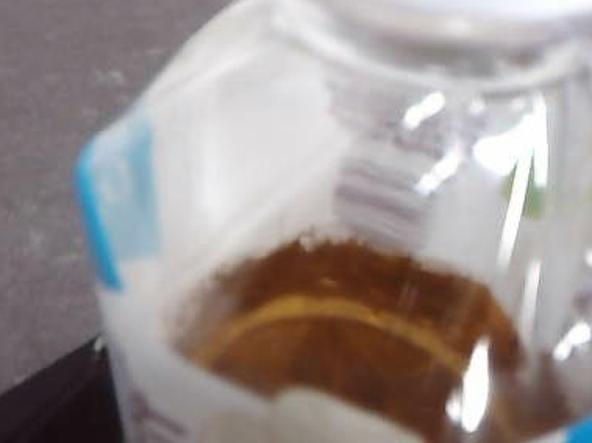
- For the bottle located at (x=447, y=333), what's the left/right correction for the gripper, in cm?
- Right by 2.3 cm
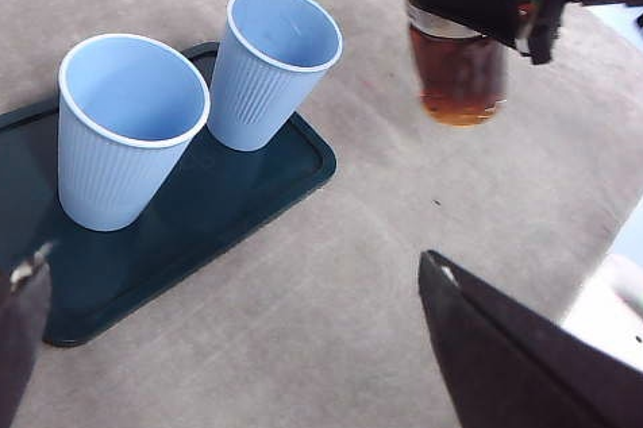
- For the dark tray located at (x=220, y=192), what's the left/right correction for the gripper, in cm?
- Left by 1.2 cm
